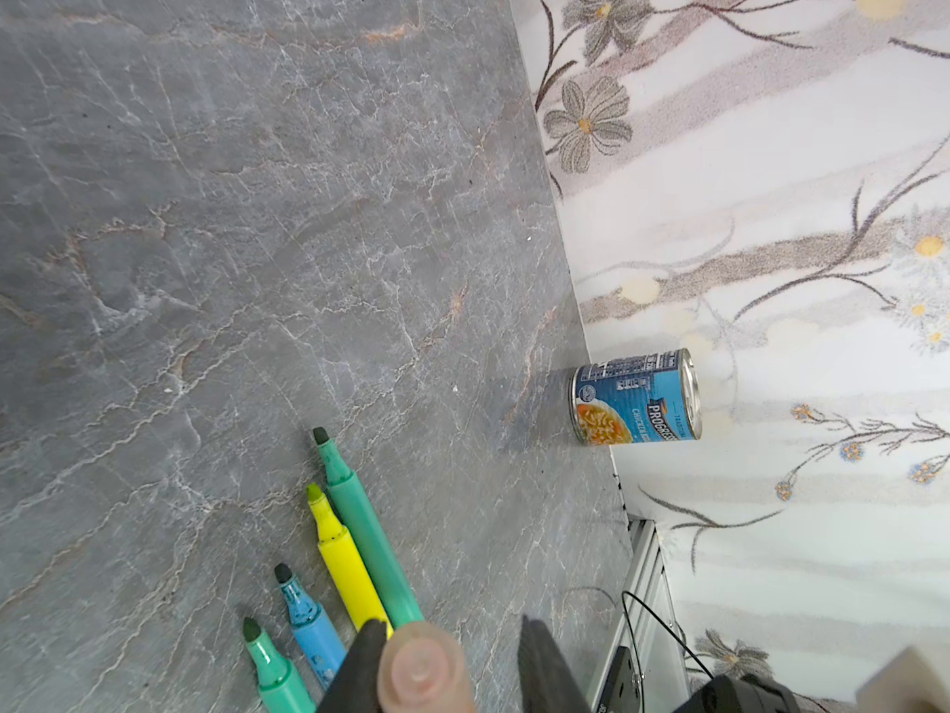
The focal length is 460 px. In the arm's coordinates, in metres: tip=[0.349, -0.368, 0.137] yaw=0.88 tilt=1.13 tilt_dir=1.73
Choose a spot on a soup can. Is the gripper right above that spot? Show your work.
Soup can: pixel (635, 399)
Spot straight below the gripper: (174, 593)
Gap right in the picture ≈ 0.359 m
Gap up in the picture ≈ 0.124 m
Picture right, in the arm's axes = (cos(yaw), sin(yaw)) = (cos(0.88), sin(0.88)) = (0.637, 0.771)
Picture up, in the arm's axes = (-sin(yaw), cos(yaw)) = (-0.771, 0.637)
Move = gap right · picture right + gap up · picture up = 0.359 · (0.637, 0.771) + 0.124 · (-0.771, 0.637) = (0.133, 0.356) m
Goal = tip + move = (0.349, -0.368) + (0.133, 0.356) = (0.482, -0.012) m
Length of the move = √(0.133² + 0.356²) = 0.380 m
Lined up (within 0.02 m)? 0.380 ≥ 0.02, so no
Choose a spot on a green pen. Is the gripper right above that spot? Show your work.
Green pen: pixel (350, 498)
Spot straight below the gripper: (174, 593)
Gap right in the picture ≈ 0.067 m
Gap up in the picture ≈ 0.032 m
Picture right, in the arm's axes = (cos(yaw), sin(yaw)) = (cos(0.88), sin(0.88)) = (0.637, 0.771)
Picture up, in the arm's axes = (-sin(yaw), cos(yaw)) = (-0.771, 0.637)
Move = gap right · picture right + gap up · picture up = 0.067 · (0.637, 0.771) + 0.032 · (-0.771, 0.637) = (0.018, 0.072) m
Goal = tip + move = (0.349, -0.368) + (0.018, 0.072) = (0.367, -0.296) m
Length of the move = √(0.018² + 0.072²) = 0.074 m
Lined up (within 0.02 m)? 0.074 ≥ 0.02, so no
